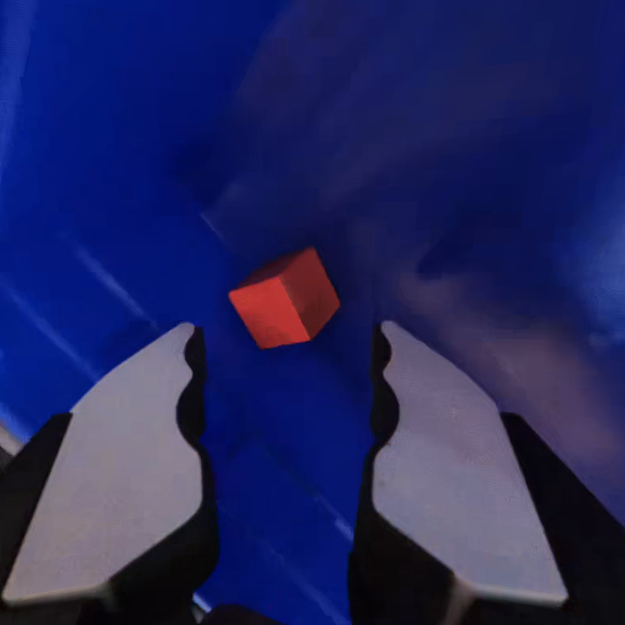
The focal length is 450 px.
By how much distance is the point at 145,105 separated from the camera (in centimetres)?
12.9

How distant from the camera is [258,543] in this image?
0.477 ft

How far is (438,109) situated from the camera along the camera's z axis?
5.15 inches

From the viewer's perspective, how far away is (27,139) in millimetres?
108

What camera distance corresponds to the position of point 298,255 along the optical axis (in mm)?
163

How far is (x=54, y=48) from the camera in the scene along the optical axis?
0.306 feet

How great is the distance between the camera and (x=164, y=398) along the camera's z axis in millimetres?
92
